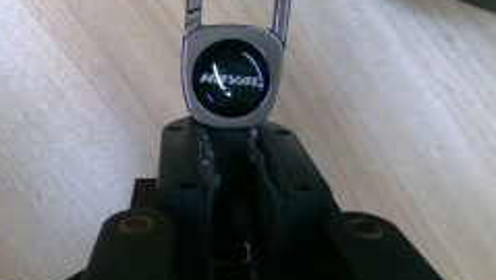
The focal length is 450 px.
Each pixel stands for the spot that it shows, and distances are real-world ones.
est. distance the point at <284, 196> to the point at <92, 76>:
95 mm
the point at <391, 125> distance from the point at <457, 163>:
28 mm
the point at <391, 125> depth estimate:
162 mm
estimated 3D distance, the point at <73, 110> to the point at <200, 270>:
92 mm
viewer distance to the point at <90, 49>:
144 mm
